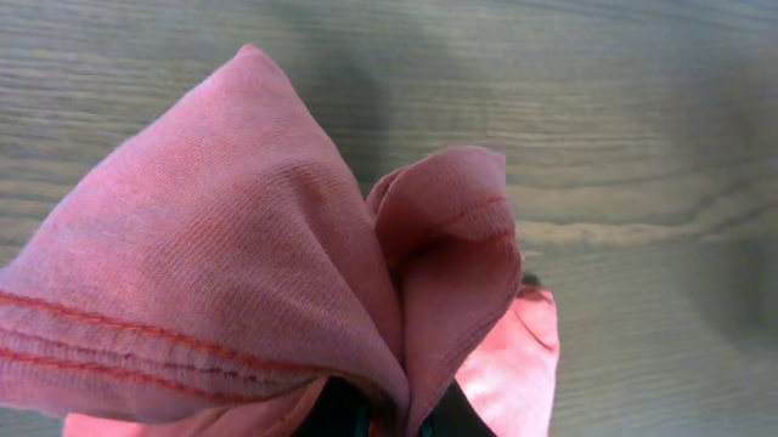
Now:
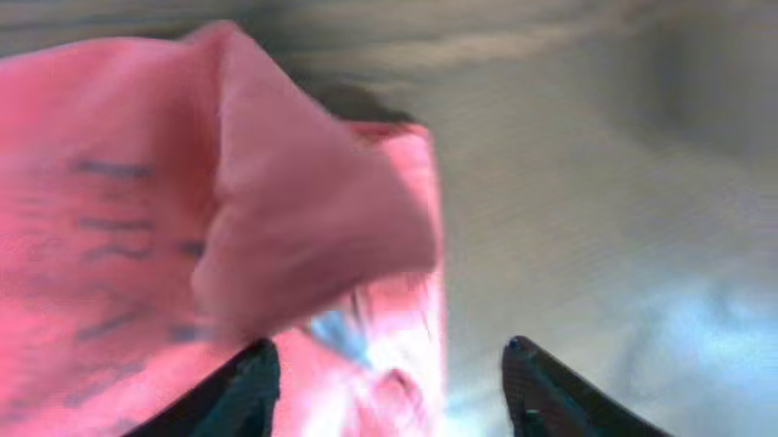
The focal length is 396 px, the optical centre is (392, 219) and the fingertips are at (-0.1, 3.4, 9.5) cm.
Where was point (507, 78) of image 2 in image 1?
[615, 263]
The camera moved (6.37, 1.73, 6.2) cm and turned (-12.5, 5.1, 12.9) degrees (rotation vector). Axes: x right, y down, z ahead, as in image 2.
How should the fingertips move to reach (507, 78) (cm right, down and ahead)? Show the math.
Match in image 1: (615, 263)
Lens distortion: small
Corrected for the turn = (615, 263) rotated by (12.5, -5.1, -12.9) degrees = (568, 131)
Disparity in x = 568 - 507 = 61 px
Pixels from centre = 568 - 392 = 176 px
Depth = (focal length × move right - pixels from centre × move ahead) / disparity = (396 × 6.37 - 176 × 6.2) / 61 = (2522.52 - 1091.2) / 61 = 1431.32 / 61 = 23.5 cm
Right of the camera = (x - centre x) × depth / focal length = (507 - 392) × 23.5 / 396 = 6.8 cm
Down from the camera = (y - centre y) × depth / focal length = (78 - 219) × 23.5 / 396 = -8.4 cm
From the fingertips = (right, down, depth) - fingertips = (6.8, -8.4, 23.5) - (-0.1, 3.4, 9.5) = (6.9, -11.8, 14.0) cm
Between the fingers? no
